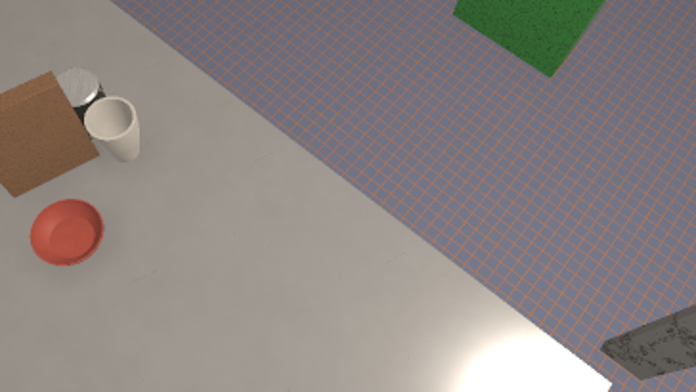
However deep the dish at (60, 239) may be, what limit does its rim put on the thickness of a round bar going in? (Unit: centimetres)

about 10.7 centimeters

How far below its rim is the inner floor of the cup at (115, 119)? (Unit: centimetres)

about 10.1 centimeters

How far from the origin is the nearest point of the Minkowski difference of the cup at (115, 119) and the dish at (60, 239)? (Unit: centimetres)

about 8.6 centimeters

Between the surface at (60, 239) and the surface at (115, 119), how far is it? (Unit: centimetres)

about 21.4 centimeters

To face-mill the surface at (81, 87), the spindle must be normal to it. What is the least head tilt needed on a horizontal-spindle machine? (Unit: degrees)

about 89°

